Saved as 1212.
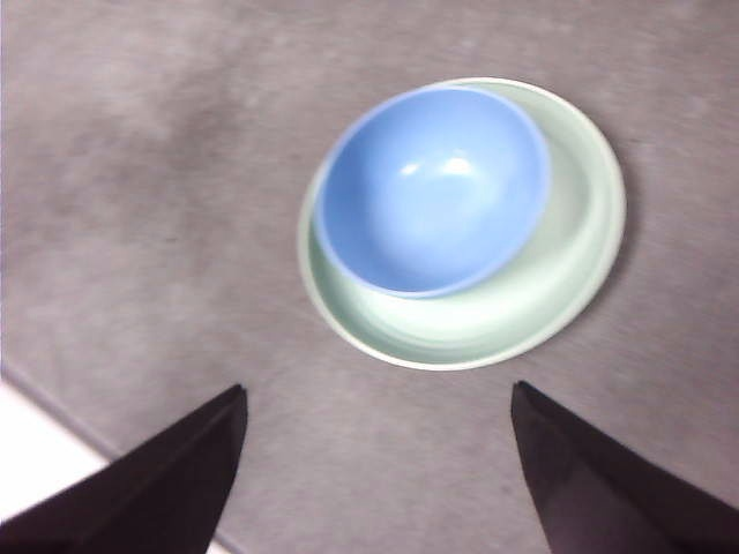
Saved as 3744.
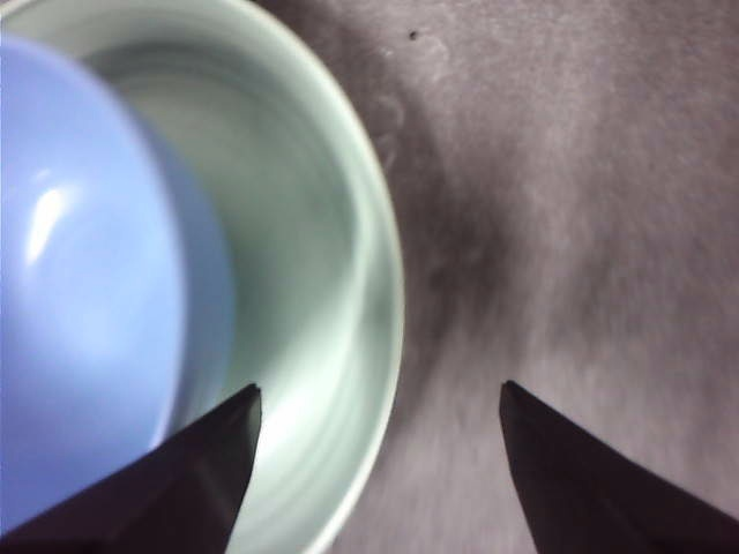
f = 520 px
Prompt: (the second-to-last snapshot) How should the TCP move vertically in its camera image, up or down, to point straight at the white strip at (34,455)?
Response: Go down.

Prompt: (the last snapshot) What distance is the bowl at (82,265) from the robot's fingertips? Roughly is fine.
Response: About 13 cm.

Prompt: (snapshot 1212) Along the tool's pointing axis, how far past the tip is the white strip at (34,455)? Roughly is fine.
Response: Close to 22 cm.

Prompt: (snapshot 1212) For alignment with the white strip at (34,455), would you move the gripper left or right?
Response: Left.

